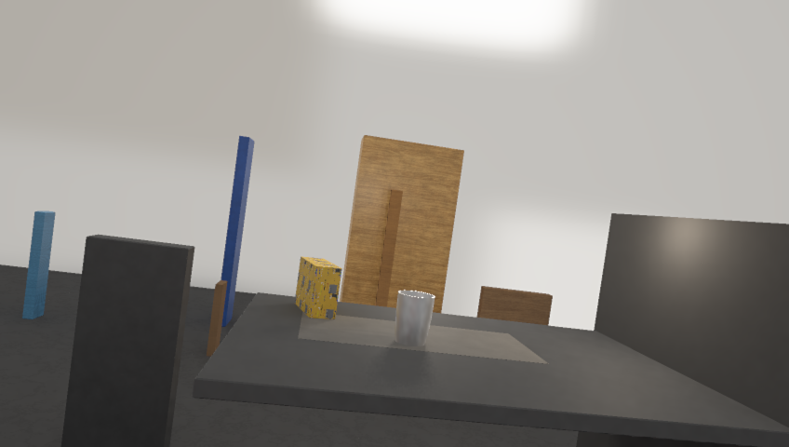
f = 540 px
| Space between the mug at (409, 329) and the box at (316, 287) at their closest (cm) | 17.2 cm |
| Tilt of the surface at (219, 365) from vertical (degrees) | 90° |
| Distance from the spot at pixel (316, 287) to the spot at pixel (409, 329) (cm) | 25.9 cm |
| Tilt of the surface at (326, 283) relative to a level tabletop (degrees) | 90° |
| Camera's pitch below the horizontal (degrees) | 2° |
